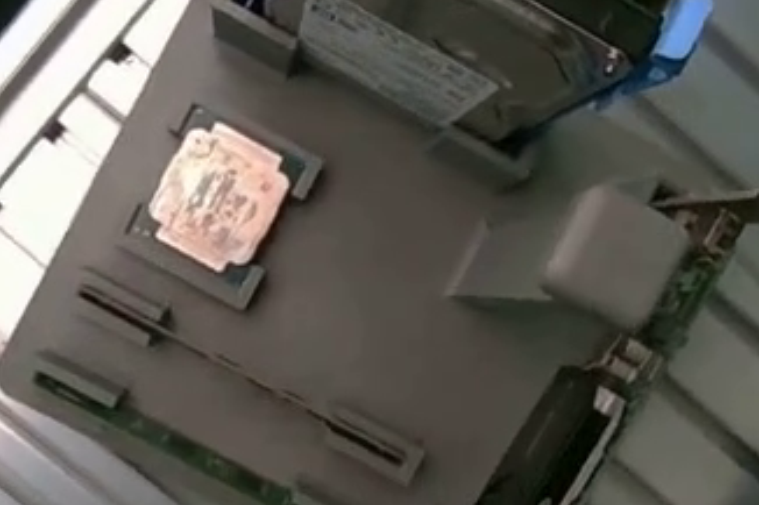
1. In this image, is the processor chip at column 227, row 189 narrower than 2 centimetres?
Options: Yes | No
No
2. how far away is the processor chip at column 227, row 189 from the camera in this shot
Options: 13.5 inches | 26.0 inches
13.5 inches
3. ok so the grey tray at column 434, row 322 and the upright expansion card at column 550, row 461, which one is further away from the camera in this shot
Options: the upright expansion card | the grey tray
the grey tray
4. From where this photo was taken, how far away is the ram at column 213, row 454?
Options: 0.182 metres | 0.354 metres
0.354 metres
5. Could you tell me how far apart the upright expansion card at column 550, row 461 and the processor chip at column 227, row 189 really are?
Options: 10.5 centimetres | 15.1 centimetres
15.1 centimetres
